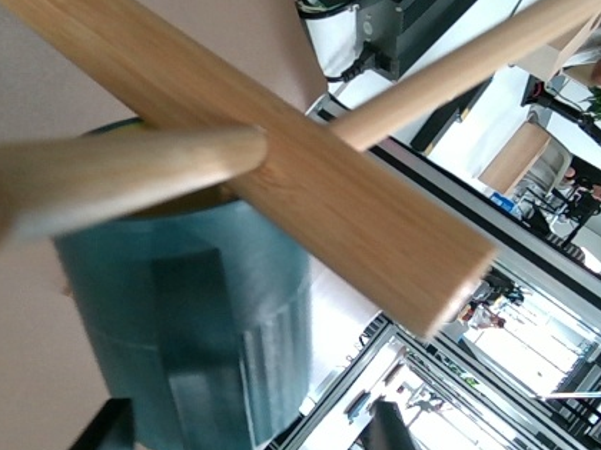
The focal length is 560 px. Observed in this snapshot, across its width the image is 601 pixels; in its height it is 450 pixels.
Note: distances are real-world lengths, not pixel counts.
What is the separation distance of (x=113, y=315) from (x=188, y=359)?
2.3 cm

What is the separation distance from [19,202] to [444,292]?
74 mm

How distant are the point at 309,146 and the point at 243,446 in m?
0.081

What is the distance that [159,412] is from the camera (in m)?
0.148

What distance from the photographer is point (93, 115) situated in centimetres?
39.9

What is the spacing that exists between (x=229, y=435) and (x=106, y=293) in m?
0.048

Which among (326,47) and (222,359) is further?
(326,47)

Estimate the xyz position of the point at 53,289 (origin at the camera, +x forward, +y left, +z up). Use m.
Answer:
(0.479, 0.217, -0.057)

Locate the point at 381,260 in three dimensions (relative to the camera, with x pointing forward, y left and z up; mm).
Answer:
(110, -16, -7)

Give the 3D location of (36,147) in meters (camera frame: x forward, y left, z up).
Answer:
(0.084, 0.041, 0.012)

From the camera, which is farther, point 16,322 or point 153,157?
point 16,322

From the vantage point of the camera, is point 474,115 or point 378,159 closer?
point 378,159

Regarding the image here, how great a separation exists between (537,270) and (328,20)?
0.327 meters

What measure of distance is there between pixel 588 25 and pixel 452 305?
4.067 ft

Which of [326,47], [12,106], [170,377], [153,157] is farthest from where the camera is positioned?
[326,47]

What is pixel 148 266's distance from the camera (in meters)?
0.129

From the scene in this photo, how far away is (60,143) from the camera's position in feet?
0.289

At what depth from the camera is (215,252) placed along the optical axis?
13.0 cm

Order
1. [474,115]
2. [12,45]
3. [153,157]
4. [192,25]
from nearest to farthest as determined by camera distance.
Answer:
[153,157], [12,45], [192,25], [474,115]

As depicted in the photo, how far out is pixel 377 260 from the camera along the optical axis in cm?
11.1

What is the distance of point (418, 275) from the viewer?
107 mm

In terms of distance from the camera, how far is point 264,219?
13.3cm

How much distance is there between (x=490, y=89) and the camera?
1246 millimetres
